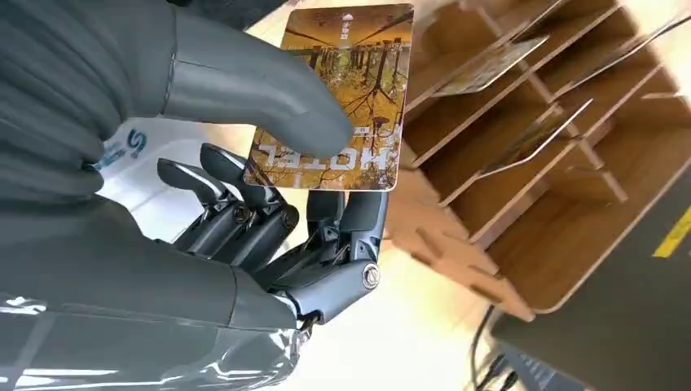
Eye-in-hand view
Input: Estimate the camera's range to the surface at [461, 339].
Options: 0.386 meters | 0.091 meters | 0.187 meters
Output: 0.386 meters
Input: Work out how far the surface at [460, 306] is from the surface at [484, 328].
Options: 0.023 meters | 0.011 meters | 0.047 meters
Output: 0.047 meters
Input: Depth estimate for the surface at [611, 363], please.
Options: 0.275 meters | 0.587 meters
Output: 0.275 meters
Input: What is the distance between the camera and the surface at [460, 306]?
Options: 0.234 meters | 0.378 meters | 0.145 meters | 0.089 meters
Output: 0.378 meters
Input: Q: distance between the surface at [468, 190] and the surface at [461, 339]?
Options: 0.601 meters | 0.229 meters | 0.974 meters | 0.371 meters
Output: 0.229 meters
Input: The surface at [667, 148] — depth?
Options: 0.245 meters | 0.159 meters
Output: 0.245 meters
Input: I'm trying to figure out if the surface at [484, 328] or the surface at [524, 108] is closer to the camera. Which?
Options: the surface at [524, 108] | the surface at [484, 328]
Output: the surface at [524, 108]
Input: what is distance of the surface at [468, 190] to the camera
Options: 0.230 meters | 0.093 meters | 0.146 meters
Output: 0.230 meters
